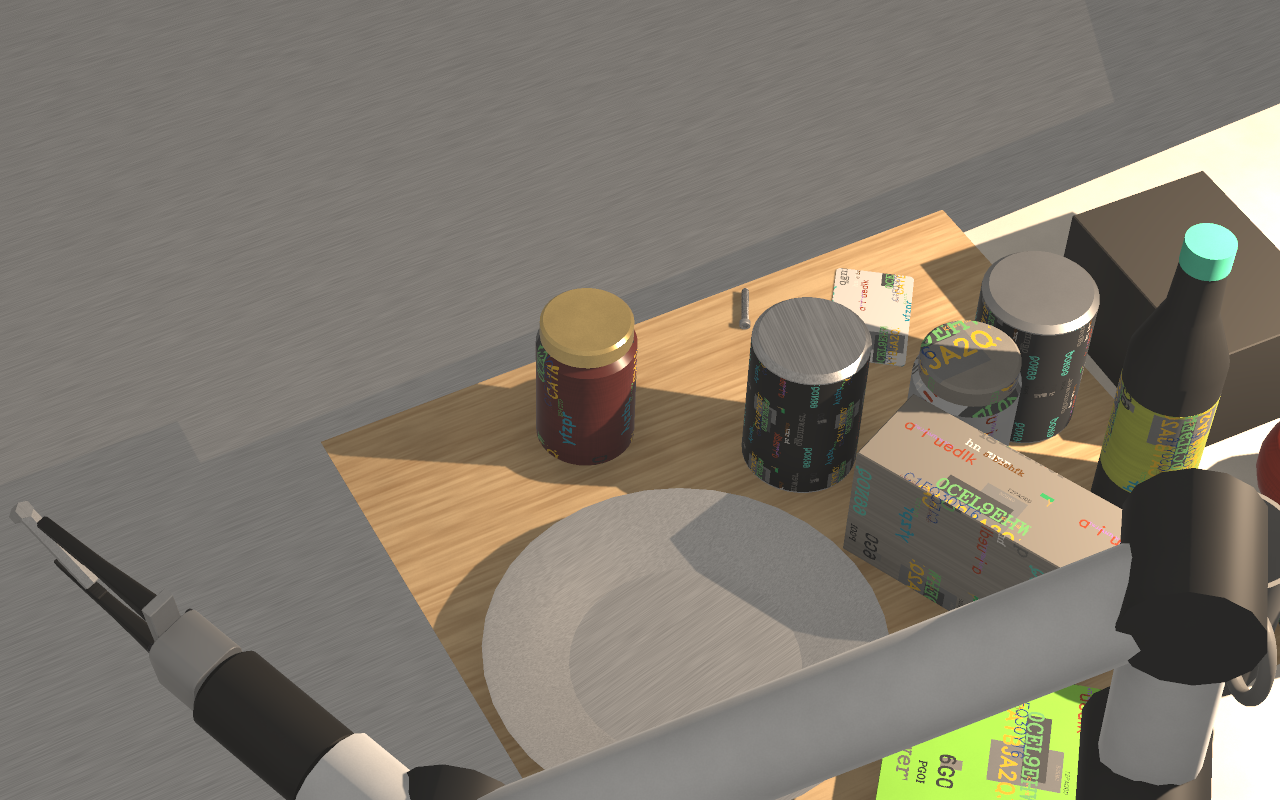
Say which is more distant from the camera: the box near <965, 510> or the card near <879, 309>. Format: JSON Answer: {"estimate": "card"}
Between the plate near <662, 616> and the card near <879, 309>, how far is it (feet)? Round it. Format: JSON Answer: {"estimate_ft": 1}
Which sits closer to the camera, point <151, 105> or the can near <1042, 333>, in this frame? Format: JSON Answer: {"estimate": "can near <1042, 333>"}
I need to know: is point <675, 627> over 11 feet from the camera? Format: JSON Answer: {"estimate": false}
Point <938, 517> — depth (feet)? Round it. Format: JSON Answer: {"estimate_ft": 5}
